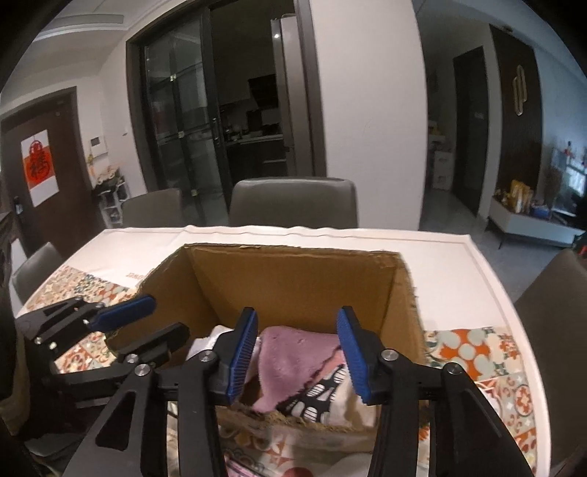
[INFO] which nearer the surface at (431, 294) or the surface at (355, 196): surface at (431, 294)
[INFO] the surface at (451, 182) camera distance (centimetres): 264
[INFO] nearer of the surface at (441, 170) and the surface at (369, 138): surface at (369, 138)
